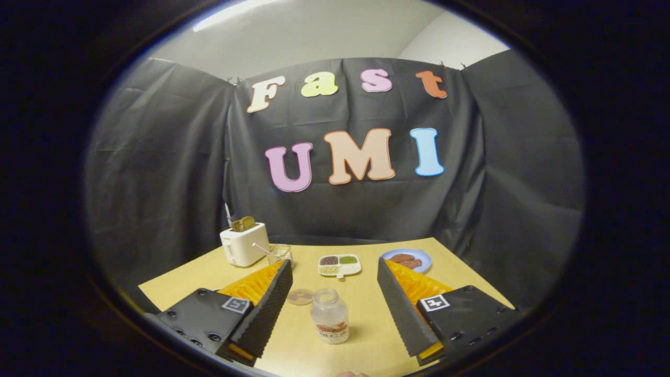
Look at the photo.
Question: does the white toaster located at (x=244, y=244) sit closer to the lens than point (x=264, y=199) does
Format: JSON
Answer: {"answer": true}

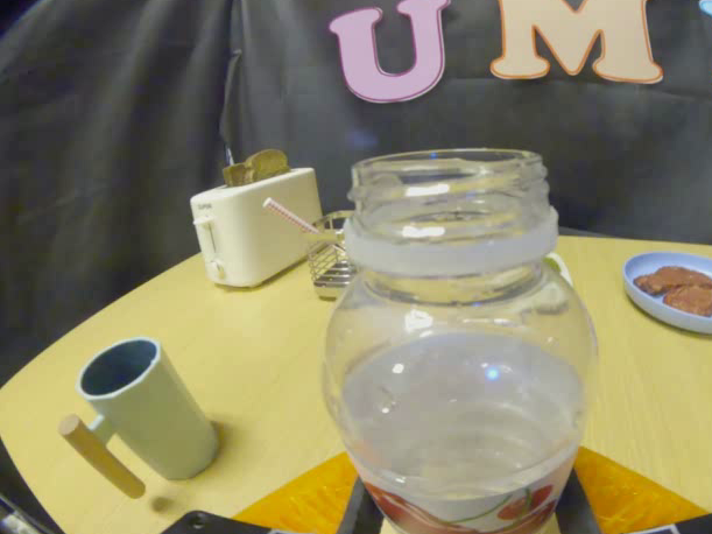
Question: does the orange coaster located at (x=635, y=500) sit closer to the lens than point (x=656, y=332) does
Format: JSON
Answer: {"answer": true}

